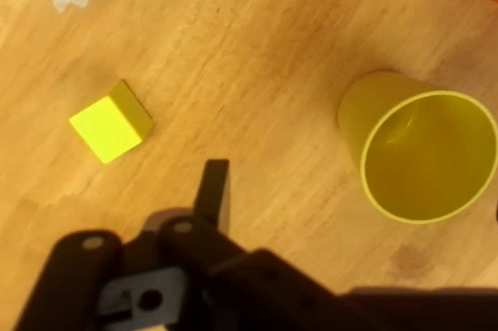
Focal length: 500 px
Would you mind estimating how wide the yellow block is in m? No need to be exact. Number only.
0.04
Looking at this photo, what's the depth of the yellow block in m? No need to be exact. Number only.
0.29
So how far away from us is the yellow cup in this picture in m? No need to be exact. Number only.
0.32
